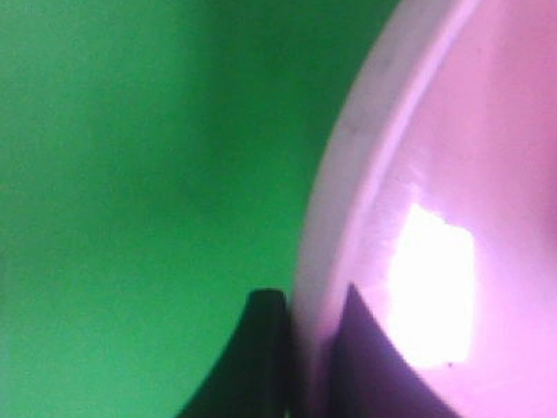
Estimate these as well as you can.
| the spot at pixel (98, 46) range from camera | 6.2 inches |
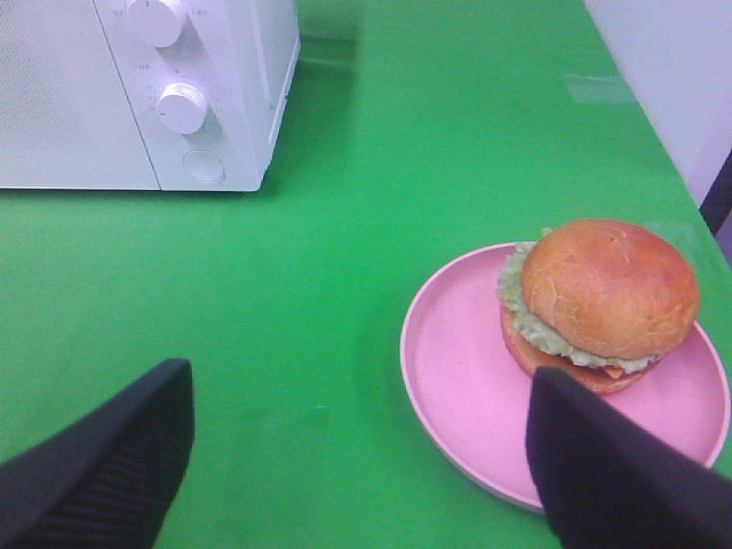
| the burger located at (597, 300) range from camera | 11.9 inches |
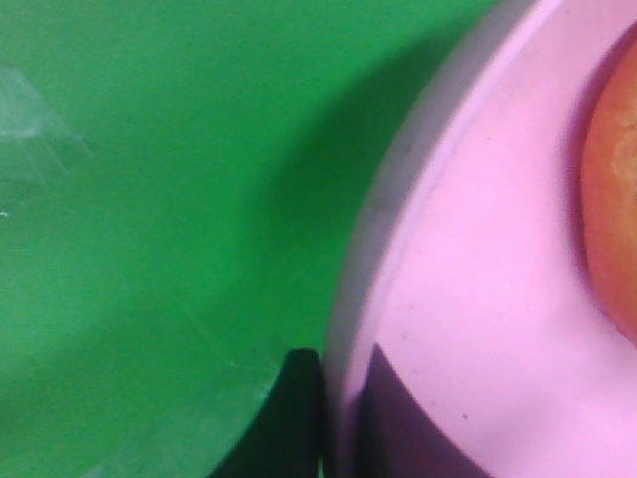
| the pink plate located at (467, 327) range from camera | 5.1 inches |
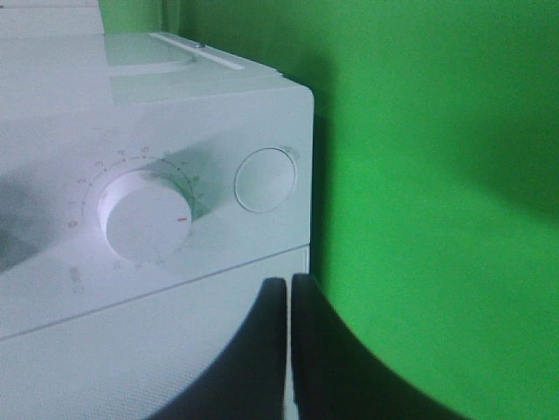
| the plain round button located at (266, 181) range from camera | 8.8 inches |
